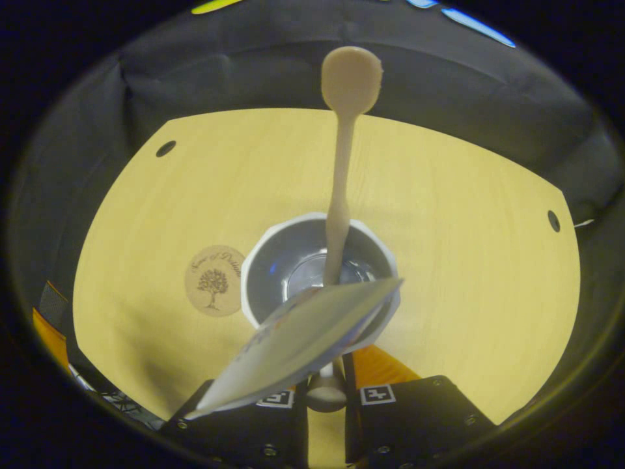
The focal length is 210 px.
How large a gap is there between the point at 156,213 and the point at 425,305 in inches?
15.62

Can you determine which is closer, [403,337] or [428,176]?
[403,337]

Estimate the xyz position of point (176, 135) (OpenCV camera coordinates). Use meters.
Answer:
(-0.321, -0.262, 0.360)

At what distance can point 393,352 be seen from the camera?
170mm

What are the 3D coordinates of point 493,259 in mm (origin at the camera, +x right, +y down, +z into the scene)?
(238, 36, 200)

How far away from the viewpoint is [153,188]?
0.29 meters

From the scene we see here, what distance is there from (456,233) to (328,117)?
31.3cm

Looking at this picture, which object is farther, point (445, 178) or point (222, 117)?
point (222, 117)

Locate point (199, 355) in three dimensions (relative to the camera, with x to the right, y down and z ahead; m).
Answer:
(-0.135, 0.157, 0.180)

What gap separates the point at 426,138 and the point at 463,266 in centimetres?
26.7

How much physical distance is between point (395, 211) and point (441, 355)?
7.98 inches

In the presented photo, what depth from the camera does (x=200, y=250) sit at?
0.766ft

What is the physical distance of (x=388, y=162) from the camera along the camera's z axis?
0.911 ft

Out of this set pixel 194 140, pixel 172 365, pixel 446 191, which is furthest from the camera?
pixel 194 140

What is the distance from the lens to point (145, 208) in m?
0.27

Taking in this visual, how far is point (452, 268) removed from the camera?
20.2 cm

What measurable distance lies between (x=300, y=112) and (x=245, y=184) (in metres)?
0.22

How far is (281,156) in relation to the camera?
0.958 ft

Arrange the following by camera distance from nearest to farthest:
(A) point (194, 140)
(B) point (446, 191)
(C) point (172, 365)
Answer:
(C) point (172, 365) → (B) point (446, 191) → (A) point (194, 140)

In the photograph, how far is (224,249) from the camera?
0.23 m

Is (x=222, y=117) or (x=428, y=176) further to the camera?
(x=222, y=117)

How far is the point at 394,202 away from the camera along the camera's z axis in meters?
0.25

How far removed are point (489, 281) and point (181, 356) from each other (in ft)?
1.31
